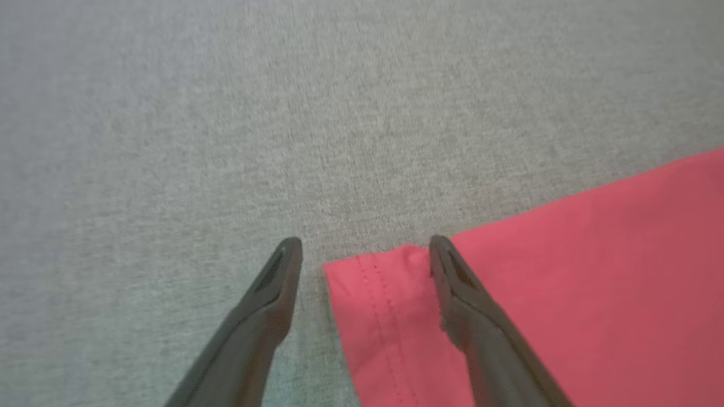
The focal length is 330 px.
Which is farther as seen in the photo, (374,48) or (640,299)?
(374,48)

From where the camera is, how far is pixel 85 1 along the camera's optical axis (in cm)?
17.1

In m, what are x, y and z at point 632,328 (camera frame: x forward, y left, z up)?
(0.107, -0.094, -0.043)

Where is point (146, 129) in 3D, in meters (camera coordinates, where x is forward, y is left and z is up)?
(0.133, 0.089, 0.031)

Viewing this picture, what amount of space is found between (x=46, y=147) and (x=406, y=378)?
167mm

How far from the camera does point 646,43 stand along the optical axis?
0.161 meters

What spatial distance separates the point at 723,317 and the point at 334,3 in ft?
0.696

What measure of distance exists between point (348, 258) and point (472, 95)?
0.293 feet

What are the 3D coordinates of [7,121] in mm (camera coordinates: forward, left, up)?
(136, 154, 36)

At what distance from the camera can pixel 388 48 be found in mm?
153

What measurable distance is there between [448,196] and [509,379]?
0.074m

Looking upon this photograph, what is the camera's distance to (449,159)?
130mm

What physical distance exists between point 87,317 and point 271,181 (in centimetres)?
7.7

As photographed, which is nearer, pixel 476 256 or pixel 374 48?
pixel 476 256

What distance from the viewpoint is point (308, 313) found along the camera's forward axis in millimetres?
107

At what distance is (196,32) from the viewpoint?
0.516ft

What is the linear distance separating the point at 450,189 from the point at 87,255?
5.30 inches

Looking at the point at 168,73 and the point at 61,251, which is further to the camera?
the point at 168,73

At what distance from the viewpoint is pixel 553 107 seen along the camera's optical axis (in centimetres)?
14.1

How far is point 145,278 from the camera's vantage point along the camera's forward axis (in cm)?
11.0

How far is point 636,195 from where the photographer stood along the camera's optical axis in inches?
4.95
